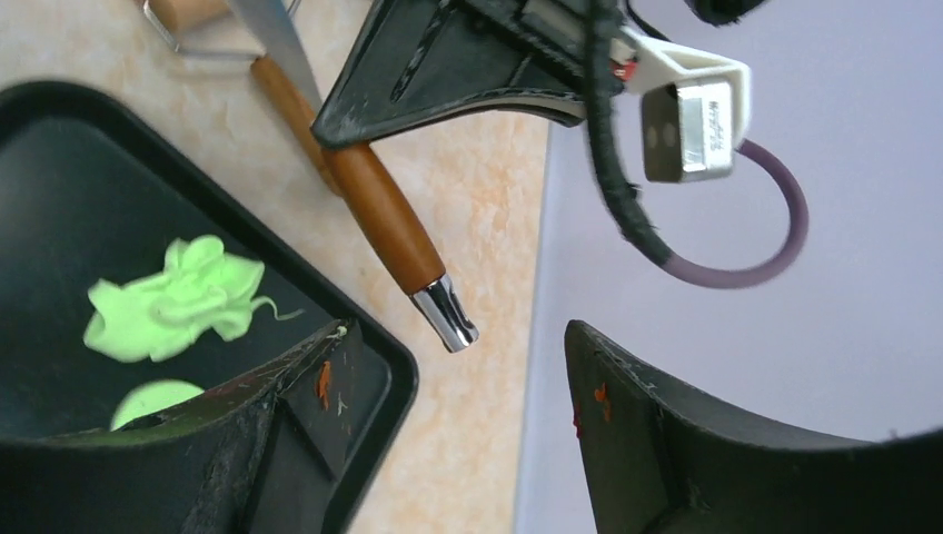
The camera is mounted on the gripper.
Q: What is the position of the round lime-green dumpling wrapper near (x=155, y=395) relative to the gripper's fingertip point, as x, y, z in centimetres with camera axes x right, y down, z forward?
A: [-19.6, 5.9, 15.2]
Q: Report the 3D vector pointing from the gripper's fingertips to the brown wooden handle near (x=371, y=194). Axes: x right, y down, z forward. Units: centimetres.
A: [-4.0, -5.4, 6.1]
